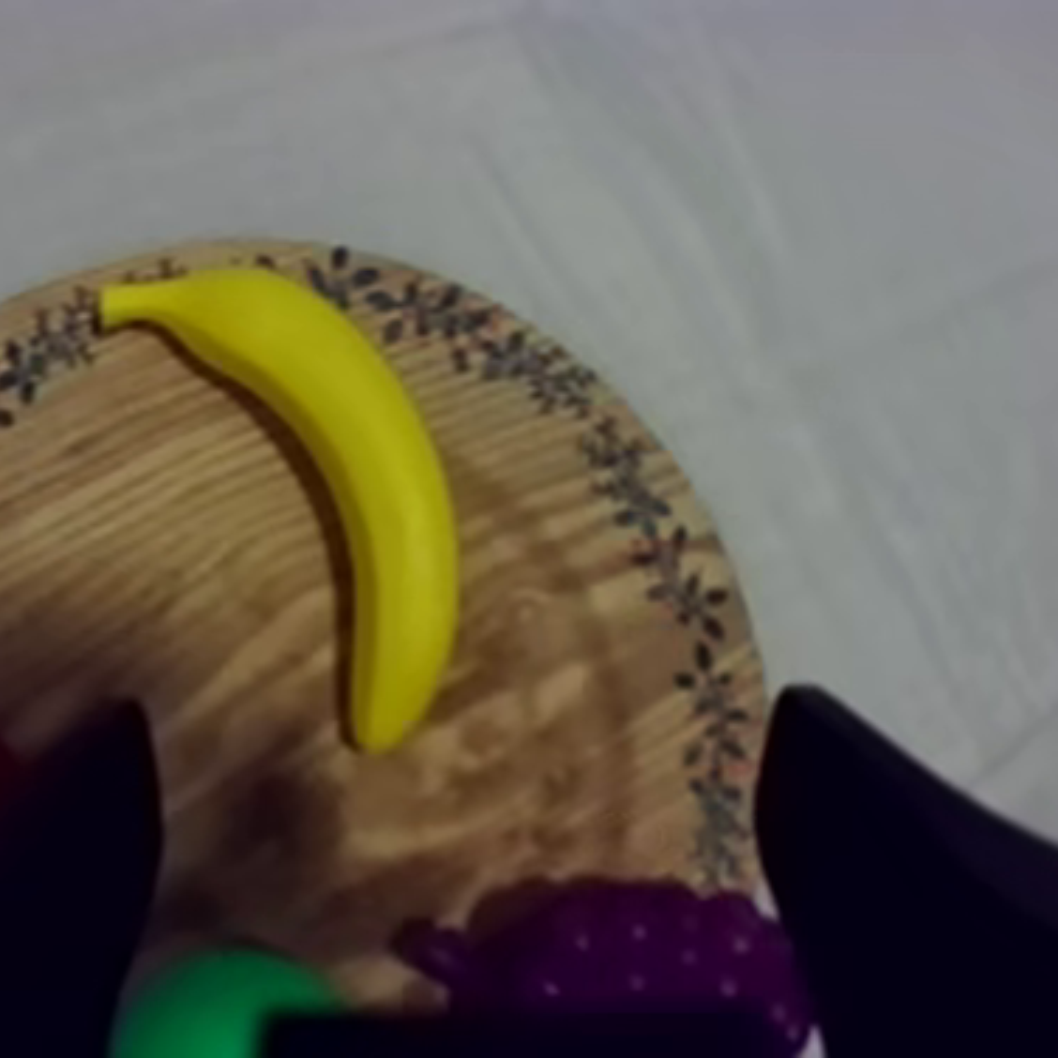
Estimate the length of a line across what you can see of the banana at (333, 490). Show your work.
Physical span ≈ 13.5 cm
Endpoints: (203, 271), (440, 670)
Span in the image = √((440 − 203)² + (670 − 271)²) = 464 px
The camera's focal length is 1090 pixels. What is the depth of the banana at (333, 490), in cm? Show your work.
Depth = focal length × physical span / span in the image = 1090 × 13.5 / 464 = 31.7 cm
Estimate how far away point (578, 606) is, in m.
0.350
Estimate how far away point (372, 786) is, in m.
0.326
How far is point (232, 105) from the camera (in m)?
0.356
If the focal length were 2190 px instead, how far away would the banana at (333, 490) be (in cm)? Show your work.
Depth = focal length × physical span / span in the image = 2190 × 13.5 / 464 = 63.7 cm
